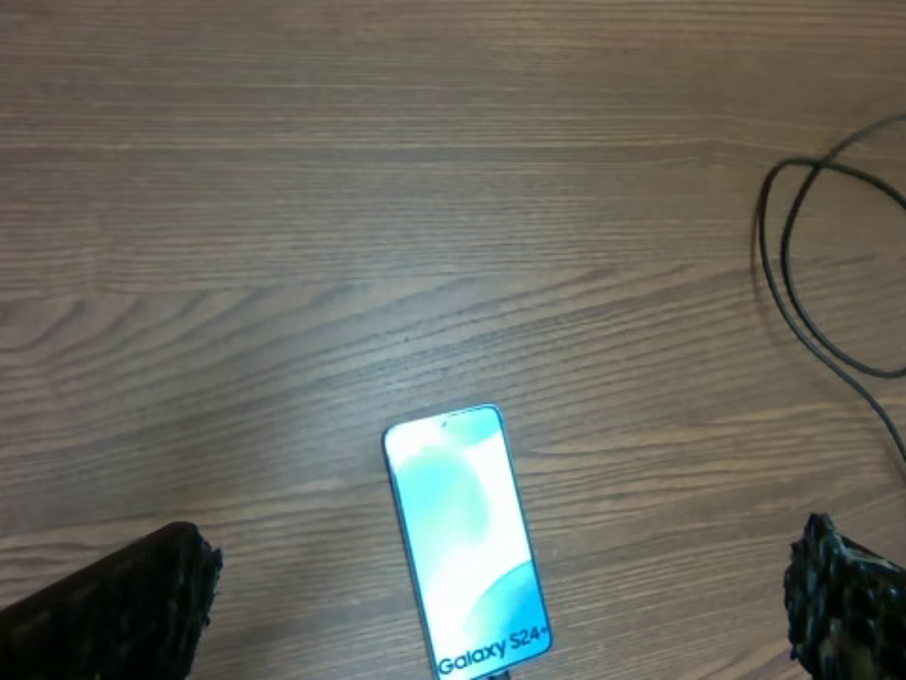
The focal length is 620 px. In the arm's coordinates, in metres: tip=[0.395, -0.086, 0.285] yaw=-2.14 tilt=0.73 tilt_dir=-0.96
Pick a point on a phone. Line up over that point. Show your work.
Phone: at (480, 597)
Going straight down, the gripper lands at: (348, 490)
Gap right in the picture ≈ 0.082 m
Gap up in the picture ≈ -0.063 m
Picture right, in the arm's axes = (cos(yaw), sin(yaw)) = (cos(-2.14), sin(-2.14)) = (-0.539, -0.842)
Picture up, in the arm's axes = (-sin(yaw), cos(yaw)) = (0.842, -0.539)
Move = gap right * picture right + gap up * picture up = 0.082 * (-0.539, -0.842) + (-0.063) * (0.842, -0.539) = (-0.097, -0.035) m
Goal = tip + move = (0.395, -0.086) + (-0.097, -0.035) = (0.298, -0.121) m
Distance to move = sqrt((-0.097)^2 + (-0.035)^2) = 0.103 m
Already lined up (within 0.02 m)? 0.103 >= 0.02, so no
